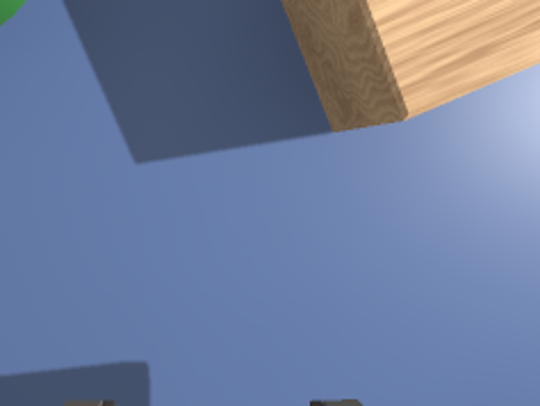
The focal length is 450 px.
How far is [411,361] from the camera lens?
131mm

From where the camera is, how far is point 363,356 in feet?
0.423

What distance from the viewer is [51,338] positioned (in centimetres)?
11.6

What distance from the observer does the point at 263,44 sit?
116 millimetres

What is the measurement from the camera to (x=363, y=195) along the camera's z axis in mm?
124

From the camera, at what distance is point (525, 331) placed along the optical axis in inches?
5.31

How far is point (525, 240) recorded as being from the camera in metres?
0.132

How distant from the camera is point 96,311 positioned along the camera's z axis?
0.117m
